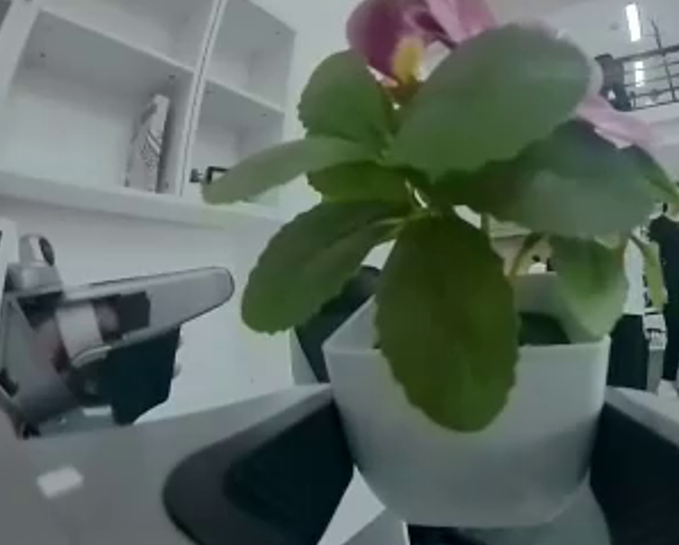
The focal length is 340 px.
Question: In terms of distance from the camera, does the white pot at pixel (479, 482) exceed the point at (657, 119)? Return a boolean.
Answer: False

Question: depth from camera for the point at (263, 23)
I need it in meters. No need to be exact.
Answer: 0.97 meters

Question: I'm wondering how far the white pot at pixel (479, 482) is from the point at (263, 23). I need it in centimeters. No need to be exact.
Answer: 125 centimeters

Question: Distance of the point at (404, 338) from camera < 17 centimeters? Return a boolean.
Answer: True

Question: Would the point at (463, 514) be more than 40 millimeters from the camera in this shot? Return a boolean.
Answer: True

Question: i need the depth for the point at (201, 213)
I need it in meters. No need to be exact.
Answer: 0.92 meters

